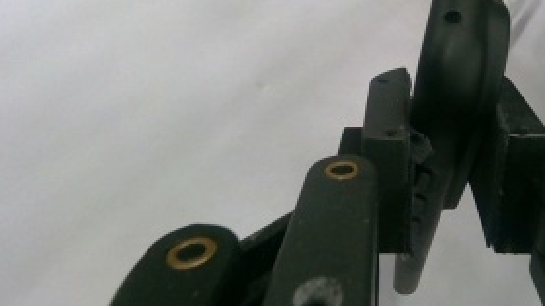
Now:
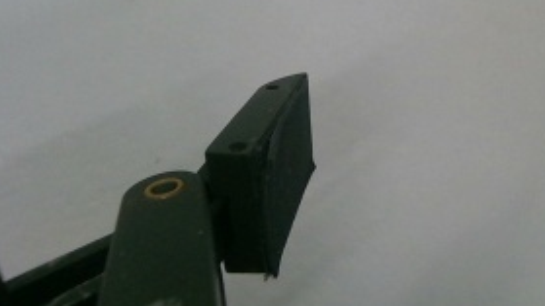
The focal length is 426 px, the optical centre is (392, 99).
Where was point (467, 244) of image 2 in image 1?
out of view
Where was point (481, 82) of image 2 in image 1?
hidden
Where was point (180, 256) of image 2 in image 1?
on the gripper
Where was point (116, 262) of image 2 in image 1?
on the gripper
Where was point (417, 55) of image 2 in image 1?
hidden
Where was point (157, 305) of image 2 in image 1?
on the gripper
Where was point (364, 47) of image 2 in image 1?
hidden
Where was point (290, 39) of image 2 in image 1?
hidden
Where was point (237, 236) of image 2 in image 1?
on the gripper
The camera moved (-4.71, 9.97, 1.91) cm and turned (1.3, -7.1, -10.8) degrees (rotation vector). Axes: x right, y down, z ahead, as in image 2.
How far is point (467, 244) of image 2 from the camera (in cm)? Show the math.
In image 1: out of view, so can't triangulate
Depth by eye ≈ 17.0 cm
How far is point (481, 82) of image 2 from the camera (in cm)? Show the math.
In image 1: hidden, so can't triangulate
Depth by eye ≈ 20.9 cm
